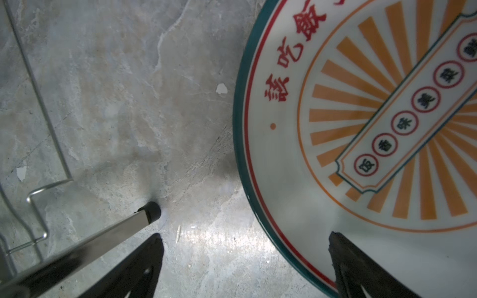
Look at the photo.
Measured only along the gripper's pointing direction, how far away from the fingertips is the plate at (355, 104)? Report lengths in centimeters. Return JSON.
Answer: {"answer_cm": 3.7}
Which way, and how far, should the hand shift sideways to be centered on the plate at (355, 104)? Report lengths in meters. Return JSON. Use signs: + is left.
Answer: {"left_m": -0.066}
